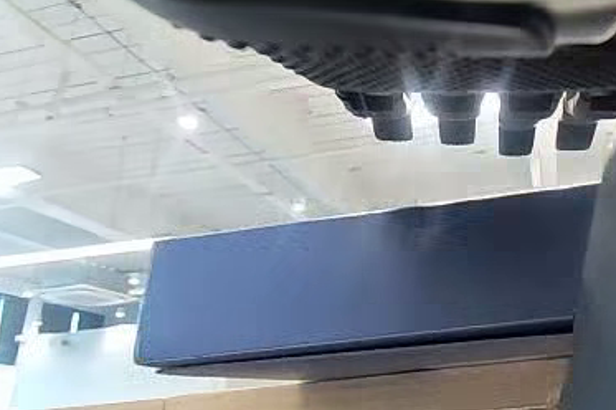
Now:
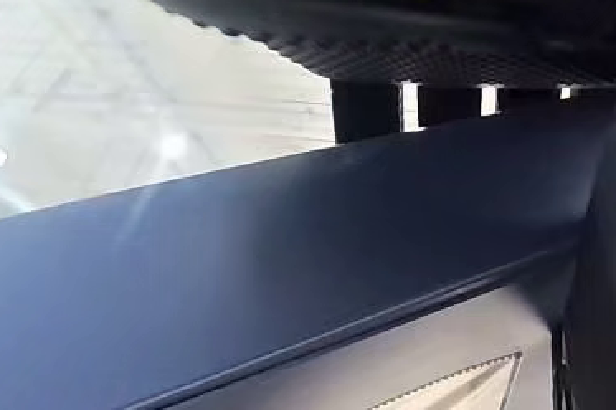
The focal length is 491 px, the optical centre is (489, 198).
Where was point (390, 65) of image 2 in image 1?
on the gripper
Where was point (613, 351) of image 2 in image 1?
on the gripper
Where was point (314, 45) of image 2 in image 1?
on the gripper
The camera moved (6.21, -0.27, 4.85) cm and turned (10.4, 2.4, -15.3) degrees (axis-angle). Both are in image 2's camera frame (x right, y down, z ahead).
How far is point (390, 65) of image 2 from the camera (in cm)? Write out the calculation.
In image 1: it moves with the camera, so can't triangulate
Depth ≈ 7.1 cm
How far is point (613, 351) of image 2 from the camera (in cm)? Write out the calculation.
In image 1: it moves with the camera, so can't triangulate
Depth ≈ 6.4 cm
